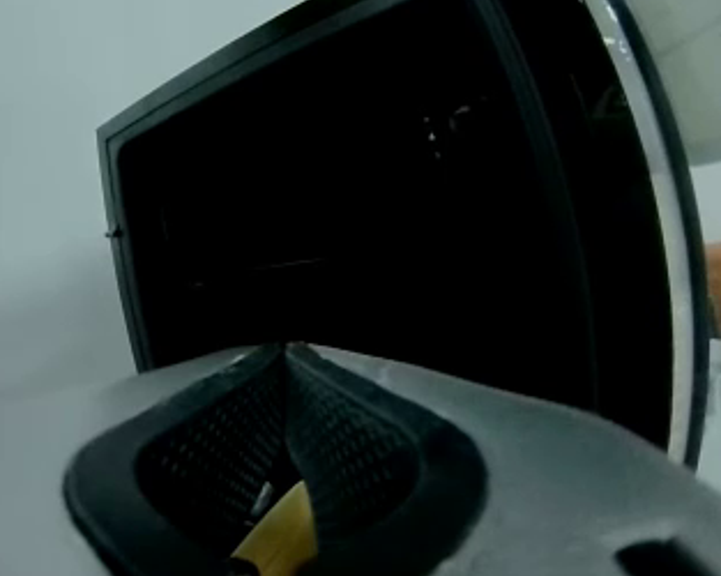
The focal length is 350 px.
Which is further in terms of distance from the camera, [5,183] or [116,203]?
[5,183]

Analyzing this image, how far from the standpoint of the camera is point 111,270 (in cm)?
57.8

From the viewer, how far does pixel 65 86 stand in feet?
1.50

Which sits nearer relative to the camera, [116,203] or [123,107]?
[116,203]

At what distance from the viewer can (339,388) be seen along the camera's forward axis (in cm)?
9.4

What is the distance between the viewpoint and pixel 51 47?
41.1 centimetres

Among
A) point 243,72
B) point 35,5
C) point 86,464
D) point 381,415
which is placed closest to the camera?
point 86,464

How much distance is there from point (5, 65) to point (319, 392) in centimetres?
77.4

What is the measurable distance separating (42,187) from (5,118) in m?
0.15

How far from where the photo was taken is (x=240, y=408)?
9.3 cm

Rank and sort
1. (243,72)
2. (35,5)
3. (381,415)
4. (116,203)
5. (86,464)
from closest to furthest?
(86,464) < (381,415) < (243,72) < (116,203) < (35,5)

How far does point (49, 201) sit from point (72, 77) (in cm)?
28.5

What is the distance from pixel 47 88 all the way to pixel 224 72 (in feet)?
1.90

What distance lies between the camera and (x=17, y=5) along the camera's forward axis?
0.32 metres

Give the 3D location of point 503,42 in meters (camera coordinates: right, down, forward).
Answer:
(0.062, -0.091, 0.114)

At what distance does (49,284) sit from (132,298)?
0.37m

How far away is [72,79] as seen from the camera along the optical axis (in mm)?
468

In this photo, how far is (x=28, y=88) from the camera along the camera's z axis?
0.39m

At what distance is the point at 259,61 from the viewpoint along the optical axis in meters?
0.20

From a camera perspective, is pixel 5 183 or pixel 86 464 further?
pixel 5 183

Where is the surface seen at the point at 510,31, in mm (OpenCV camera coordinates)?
(64, -94, 110)

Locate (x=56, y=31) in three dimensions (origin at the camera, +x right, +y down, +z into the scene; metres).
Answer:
(-0.625, -0.498, 0.411)

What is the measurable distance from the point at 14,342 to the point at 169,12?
751mm
